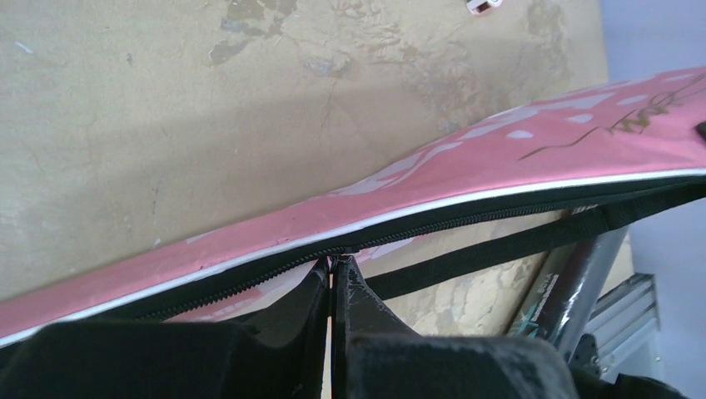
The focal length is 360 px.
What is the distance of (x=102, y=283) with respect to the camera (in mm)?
221

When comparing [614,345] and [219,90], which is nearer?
[219,90]

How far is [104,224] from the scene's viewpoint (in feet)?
0.76

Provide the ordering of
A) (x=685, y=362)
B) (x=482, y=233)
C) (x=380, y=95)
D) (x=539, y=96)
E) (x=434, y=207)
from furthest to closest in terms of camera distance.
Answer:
1. (x=685, y=362)
2. (x=539, y=96)
3. (x=482, y=233)
4. (x=380, y=95)
5. (x=434, y=207)

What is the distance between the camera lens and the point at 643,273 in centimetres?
60.3

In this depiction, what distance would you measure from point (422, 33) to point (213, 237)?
0.924ft

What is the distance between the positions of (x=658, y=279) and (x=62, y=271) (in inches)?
30.97

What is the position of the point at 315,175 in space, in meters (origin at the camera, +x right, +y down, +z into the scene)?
(-0.037, -0.023, 0.305)

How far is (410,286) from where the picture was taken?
331 millimetres

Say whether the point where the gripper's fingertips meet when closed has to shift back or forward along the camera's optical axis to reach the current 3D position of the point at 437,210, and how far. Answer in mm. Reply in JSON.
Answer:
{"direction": "forward", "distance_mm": 20}

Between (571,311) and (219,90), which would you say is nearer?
(219,90)

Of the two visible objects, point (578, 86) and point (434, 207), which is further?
point (578, 86)

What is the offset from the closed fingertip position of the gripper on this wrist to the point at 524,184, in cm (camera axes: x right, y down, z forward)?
(8.7, -3.4, 2.2)

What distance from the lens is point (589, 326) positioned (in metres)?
0.51

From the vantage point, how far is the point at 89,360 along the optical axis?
1.23 inches

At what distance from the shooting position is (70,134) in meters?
0.22

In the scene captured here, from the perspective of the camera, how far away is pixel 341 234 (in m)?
0.17

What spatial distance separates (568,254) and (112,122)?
1.543 feet

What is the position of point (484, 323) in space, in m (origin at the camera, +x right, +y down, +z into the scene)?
(0.144, 0.138, 0.406)

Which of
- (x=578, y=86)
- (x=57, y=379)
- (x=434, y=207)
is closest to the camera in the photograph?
(x=57, y=379)

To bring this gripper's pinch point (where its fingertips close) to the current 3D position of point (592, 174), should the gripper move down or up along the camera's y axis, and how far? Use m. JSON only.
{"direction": "up", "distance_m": 0.039}

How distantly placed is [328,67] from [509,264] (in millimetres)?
304

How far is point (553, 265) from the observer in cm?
42.5

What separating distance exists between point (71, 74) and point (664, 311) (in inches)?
32.88

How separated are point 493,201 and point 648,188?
0.08 meters

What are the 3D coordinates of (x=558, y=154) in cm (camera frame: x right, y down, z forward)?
(10.9, -2.7, 19.4)

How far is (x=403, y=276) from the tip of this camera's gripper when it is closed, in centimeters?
19.3
